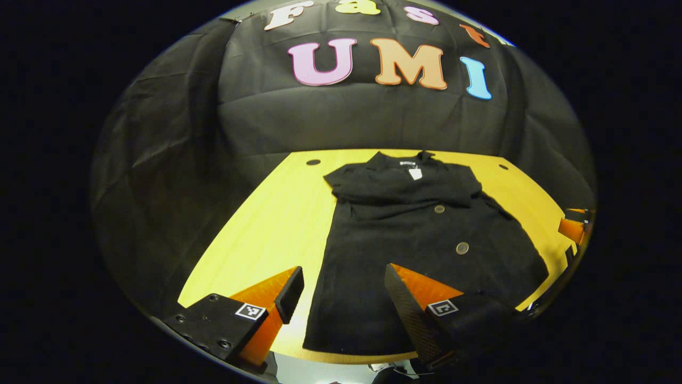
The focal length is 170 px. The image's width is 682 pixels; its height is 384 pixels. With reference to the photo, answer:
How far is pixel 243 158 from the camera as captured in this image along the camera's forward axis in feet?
2.67

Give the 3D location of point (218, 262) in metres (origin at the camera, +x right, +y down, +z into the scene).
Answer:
(-0.216, 0.138, 0.217)

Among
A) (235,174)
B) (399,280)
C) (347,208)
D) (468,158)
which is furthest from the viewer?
(235,174)

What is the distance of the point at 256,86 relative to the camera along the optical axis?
56.7 cm

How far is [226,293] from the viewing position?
168 millimetres

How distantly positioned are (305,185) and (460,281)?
425mm

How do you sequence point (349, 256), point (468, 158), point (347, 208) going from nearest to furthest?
point (349, 256) → point (347, 208) → point (468, 158)

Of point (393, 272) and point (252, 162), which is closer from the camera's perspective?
point (393, 272)

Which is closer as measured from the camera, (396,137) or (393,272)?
(393,272)

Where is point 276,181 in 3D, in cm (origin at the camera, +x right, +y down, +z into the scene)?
(-19.5, -4.3, 48.0)

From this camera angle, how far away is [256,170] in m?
0.86

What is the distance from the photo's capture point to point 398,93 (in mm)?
581

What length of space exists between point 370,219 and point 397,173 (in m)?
0.23

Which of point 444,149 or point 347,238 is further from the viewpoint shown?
point 444,149

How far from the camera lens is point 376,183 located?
384 millimetres

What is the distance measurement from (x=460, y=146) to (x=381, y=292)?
2.885ft

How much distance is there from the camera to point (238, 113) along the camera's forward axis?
65.1 centimetres

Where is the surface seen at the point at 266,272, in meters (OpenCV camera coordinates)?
(-0.115, 0.138, 0.216)

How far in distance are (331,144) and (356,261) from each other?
25.56 inches

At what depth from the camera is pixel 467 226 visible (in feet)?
0.85

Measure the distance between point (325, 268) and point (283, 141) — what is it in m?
0.72

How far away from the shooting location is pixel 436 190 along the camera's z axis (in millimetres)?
362

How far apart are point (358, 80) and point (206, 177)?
0.82 metres
